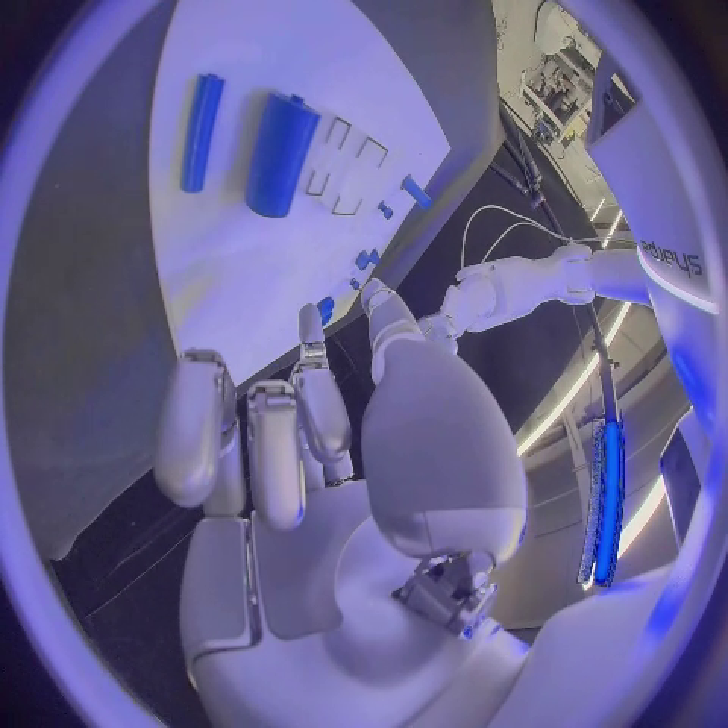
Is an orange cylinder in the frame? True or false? false
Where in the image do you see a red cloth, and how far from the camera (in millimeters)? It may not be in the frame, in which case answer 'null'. null
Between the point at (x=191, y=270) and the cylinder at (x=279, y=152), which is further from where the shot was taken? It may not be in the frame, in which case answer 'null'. Farther: the point at (x=191, y=270)
